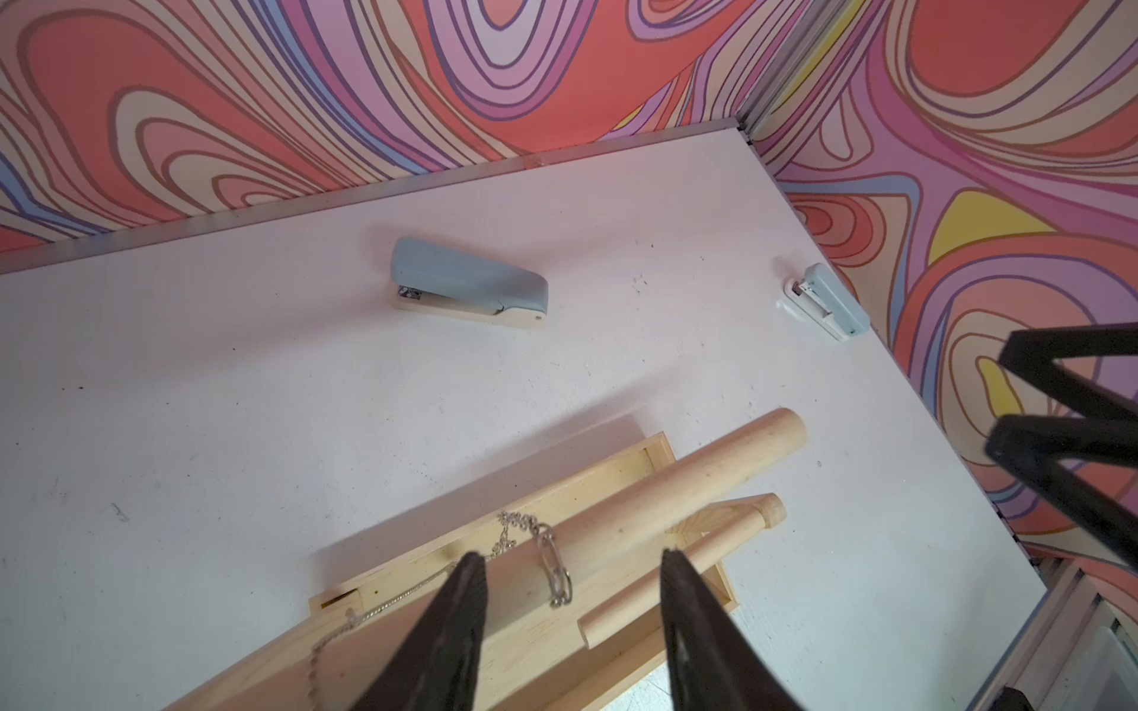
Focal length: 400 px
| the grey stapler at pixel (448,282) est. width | 6.4 cm. |
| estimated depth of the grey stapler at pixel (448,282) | 36.0 cm. |
